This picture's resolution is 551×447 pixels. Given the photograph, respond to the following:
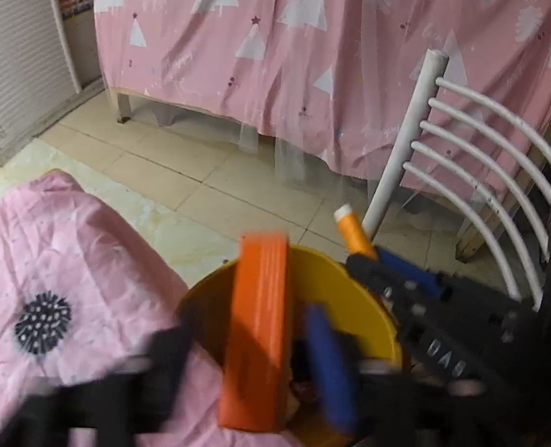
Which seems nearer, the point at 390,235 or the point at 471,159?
the point at 471,159

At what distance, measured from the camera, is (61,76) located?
4.913ft

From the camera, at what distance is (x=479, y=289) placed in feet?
0.548

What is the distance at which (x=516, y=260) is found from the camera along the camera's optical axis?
1.066 metres

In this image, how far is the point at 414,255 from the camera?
1156 millimetres

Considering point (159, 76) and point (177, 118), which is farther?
point (177, 118)

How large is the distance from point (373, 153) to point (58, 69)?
195.6cm

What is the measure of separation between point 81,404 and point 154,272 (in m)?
0.265

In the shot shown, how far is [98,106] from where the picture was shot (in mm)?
1716

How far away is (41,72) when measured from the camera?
133.4 cm

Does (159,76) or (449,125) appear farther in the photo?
(159,76)

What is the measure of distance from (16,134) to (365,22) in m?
2.005

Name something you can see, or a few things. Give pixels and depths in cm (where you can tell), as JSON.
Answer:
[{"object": "orange box", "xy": [257, 331]}, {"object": "yellow bin", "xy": [373, 315], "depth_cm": 31.7}, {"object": "pink-covered table", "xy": [1, 300], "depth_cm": 16.3}, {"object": "black spiky ball", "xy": [42, 315], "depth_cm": 16.4}]

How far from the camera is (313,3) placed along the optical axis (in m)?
0.839

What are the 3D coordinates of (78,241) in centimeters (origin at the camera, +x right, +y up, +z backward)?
(-15.1, -1.2, -20.0)

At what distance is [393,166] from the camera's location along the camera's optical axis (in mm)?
444

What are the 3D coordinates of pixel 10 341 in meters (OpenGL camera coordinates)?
(-0.189, -0.083, -0.146)

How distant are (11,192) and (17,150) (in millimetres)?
1879
